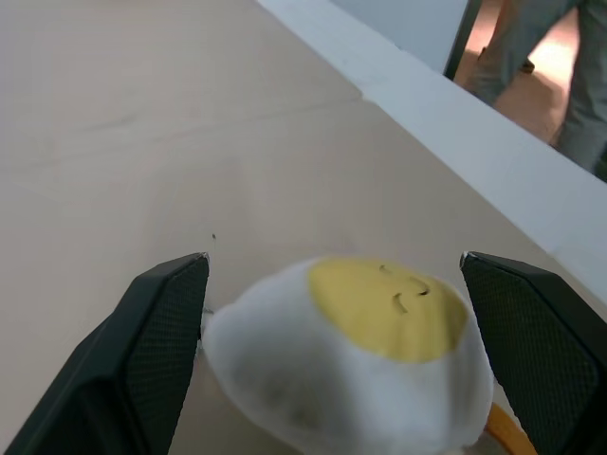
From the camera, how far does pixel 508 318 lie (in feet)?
0.262

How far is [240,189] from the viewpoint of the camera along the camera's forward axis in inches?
7.36

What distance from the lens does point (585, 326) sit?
2.49 inches

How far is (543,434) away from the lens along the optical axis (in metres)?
0.068

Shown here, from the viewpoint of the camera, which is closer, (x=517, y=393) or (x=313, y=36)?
(x=517, y=393)

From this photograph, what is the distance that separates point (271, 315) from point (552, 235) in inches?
6.10

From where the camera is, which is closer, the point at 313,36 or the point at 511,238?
the point at 511,238

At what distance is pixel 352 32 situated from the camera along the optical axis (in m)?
0.359

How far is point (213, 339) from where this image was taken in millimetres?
103

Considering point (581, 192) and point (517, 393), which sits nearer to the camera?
point (517, 393)

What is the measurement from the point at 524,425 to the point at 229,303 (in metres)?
0.096

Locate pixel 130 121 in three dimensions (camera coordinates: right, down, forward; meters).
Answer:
(-0.102, -0.064, 0.226)

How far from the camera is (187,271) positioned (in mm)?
85

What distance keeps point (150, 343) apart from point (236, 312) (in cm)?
4.2

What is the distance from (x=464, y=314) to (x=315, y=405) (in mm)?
45

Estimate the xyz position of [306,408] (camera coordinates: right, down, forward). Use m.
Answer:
(0.002, 0.042, 0.086)

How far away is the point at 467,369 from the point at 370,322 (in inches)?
1.03

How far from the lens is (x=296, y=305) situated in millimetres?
96

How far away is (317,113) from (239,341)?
0.184 m

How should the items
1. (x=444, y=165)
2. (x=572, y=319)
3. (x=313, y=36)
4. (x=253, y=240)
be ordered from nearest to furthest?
(x=572, y=319) < (x=253, y=240) < (x=444, y=165) < (x=313, y=36)

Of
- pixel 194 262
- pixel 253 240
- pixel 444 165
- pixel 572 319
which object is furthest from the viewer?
pixel 444 165

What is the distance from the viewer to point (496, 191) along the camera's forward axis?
20.1 centimetres

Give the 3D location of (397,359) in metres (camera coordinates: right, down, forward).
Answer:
(0.022, 0.030, 0.083)
